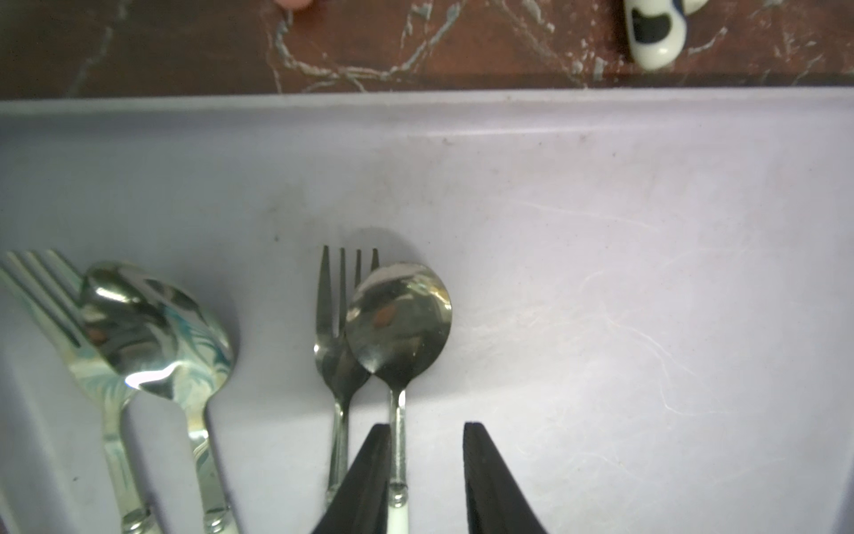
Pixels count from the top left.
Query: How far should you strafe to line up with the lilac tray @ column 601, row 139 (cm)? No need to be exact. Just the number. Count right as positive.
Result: +6
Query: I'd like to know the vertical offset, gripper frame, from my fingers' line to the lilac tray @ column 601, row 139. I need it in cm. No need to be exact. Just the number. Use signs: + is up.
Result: +8
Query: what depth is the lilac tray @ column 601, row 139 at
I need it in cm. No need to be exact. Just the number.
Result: 11
